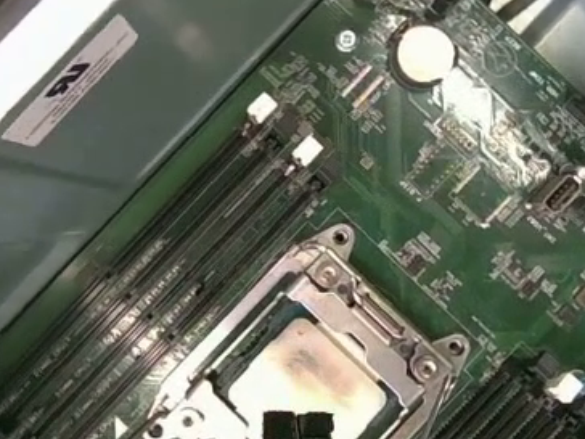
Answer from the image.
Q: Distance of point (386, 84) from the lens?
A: 8.9 inches
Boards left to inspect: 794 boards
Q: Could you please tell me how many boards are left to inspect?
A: 794 boards
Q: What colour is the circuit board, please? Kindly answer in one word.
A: Green
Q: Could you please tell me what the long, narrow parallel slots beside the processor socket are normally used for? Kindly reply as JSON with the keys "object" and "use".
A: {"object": "memory slots", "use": "holding RAM modules"}
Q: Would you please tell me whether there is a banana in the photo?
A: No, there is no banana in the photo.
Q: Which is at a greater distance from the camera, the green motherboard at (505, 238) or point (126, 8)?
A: the green motherboard at (505, 238)
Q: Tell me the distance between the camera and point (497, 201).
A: 9.0 inches
